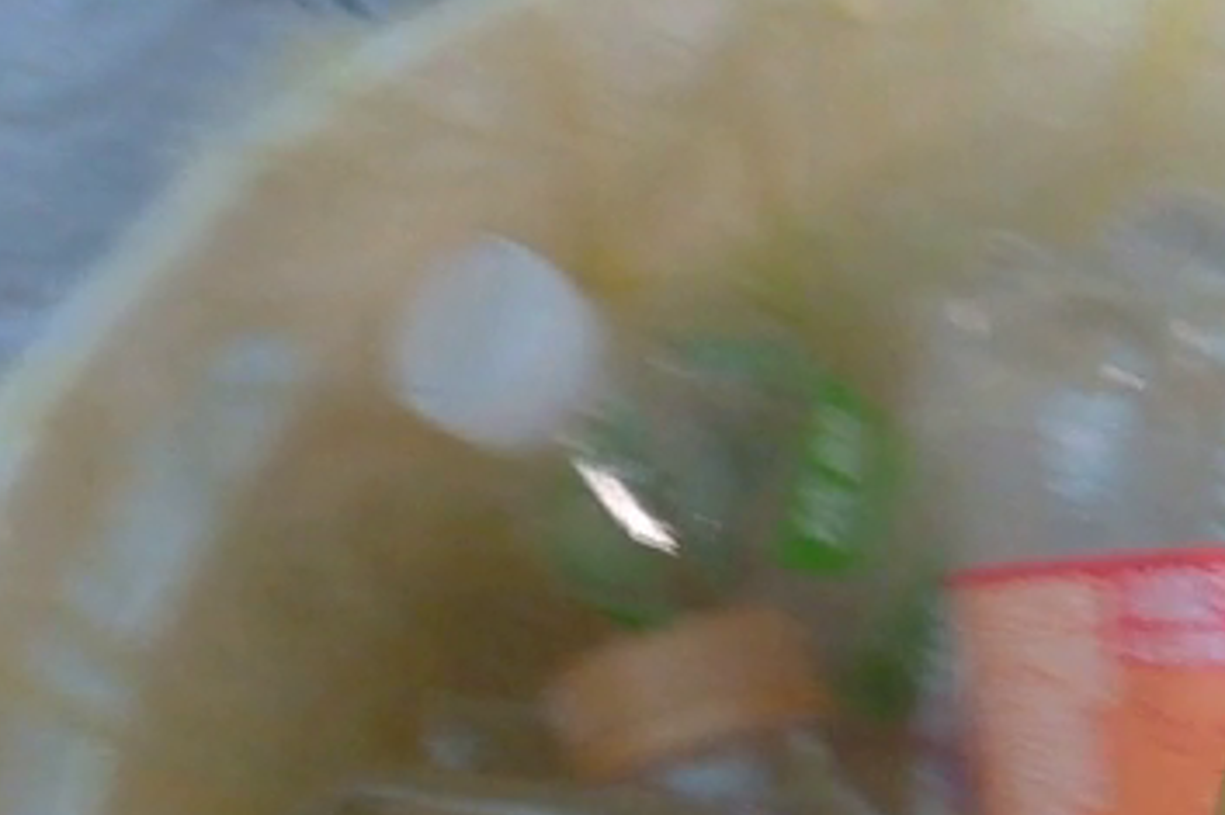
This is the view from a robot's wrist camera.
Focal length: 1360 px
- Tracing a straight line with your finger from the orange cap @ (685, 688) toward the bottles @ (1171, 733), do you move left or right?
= right
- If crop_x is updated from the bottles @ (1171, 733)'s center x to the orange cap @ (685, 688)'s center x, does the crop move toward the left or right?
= left
